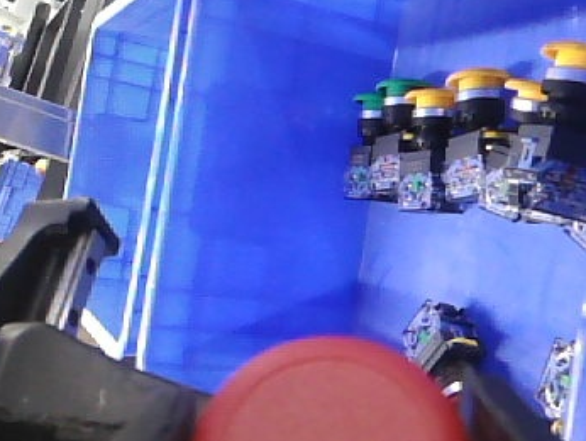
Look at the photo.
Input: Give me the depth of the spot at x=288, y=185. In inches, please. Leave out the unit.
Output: 23.8
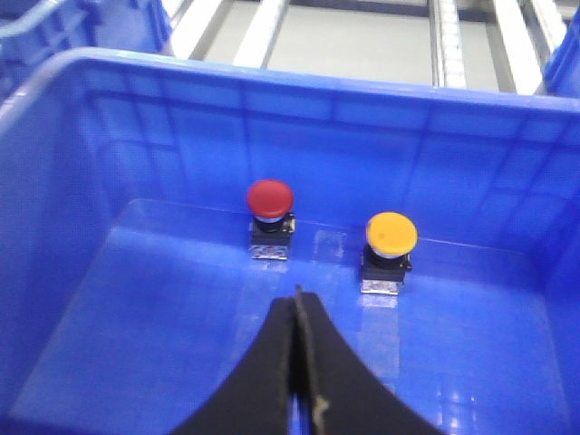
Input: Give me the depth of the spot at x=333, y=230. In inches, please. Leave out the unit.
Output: 17.2
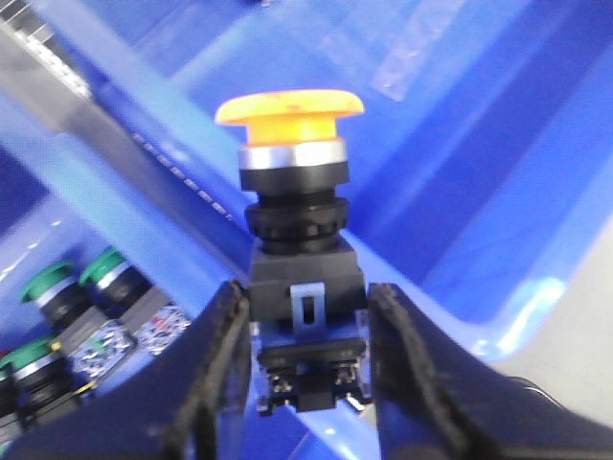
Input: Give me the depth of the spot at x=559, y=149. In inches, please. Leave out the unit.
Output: 12.1
